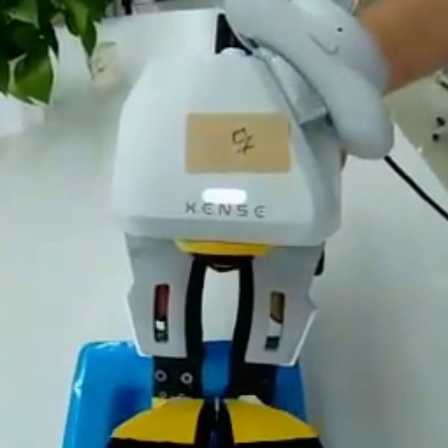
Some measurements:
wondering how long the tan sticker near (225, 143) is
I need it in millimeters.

From one end to the other, the tan sticker near (225, 143) is roughly 25 mm.

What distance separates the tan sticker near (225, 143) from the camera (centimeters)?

The tan sticker near (225, 143) lies at roughly 9 cm from the camera.

